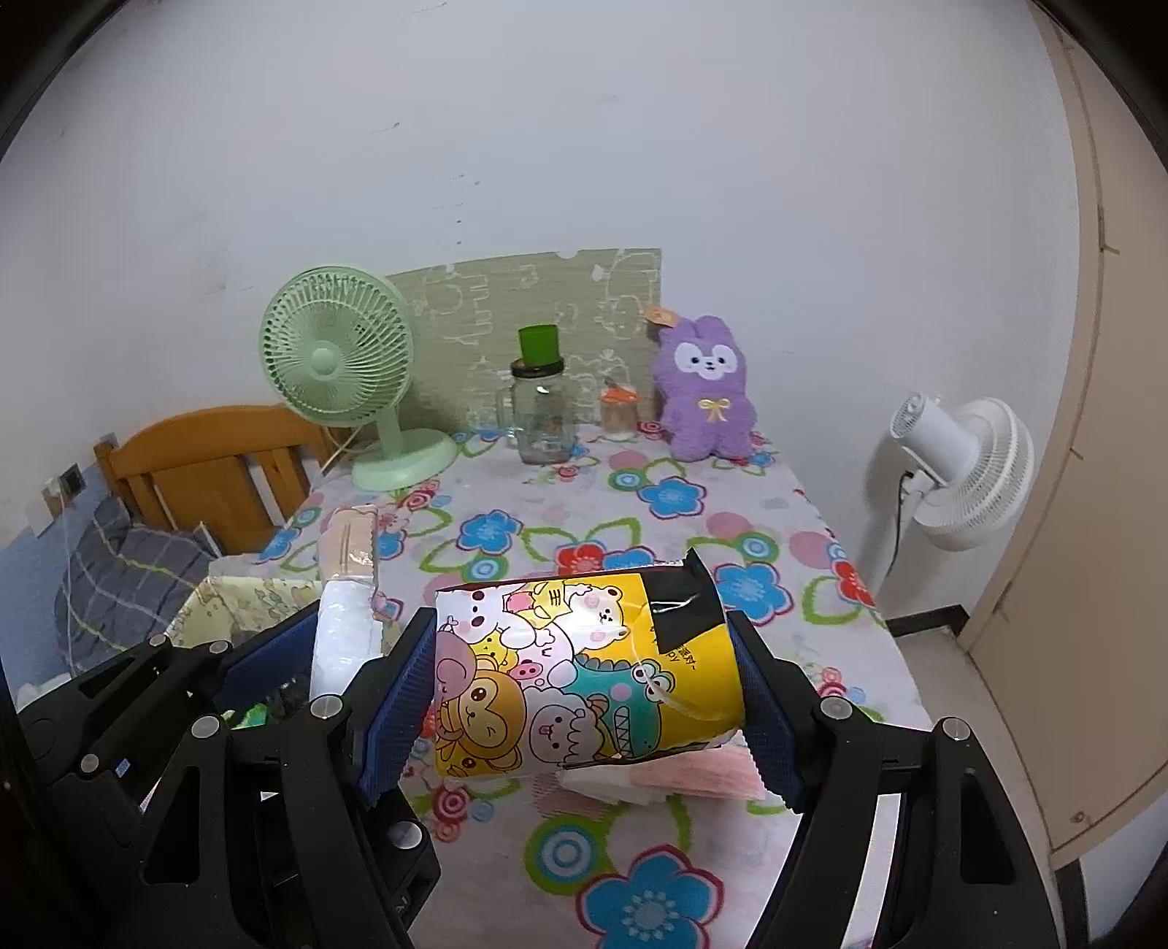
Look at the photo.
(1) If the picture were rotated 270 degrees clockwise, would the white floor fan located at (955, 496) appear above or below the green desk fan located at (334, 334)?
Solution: above
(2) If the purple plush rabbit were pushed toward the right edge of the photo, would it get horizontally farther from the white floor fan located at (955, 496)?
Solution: no
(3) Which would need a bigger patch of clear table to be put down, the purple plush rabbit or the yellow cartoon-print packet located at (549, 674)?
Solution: the purple plush rabbit
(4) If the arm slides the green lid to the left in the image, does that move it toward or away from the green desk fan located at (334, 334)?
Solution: toward
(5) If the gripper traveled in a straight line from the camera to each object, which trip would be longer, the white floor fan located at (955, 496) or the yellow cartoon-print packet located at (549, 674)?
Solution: the white floor fan
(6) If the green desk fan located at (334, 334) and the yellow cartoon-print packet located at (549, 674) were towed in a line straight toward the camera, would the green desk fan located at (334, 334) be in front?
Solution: no
